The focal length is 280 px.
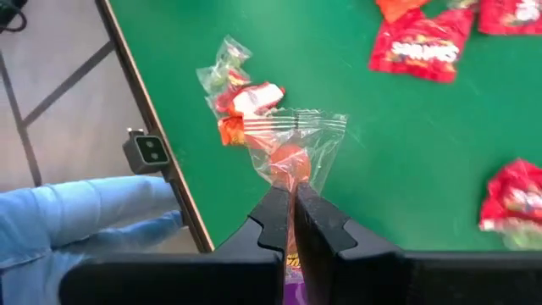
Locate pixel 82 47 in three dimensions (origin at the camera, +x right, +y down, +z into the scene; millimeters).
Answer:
(-1176, -651, 1726)

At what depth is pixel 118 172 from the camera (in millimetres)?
1548

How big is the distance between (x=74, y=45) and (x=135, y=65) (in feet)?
5.819

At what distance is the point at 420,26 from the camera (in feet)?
0.885

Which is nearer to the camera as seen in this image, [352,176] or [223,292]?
[223,292]

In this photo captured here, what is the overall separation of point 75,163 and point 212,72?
69.43 inches

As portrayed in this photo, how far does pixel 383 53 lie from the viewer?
287mm

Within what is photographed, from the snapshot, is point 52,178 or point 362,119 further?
point 52,178

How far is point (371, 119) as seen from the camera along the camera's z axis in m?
0.296

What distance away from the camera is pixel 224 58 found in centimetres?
36.0

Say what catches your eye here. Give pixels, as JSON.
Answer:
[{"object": "clear packet", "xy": [291, 183]}]

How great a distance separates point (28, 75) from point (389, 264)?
260.6cm

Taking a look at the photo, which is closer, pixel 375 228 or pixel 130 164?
pixel 375 228

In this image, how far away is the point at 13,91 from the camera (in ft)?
6.504

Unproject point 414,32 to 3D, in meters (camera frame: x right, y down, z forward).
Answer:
(0.145, -0.117, 0.272)

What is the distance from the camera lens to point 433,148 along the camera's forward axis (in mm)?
274

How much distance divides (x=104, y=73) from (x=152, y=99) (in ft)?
4.997

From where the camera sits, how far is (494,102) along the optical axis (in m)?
0.256
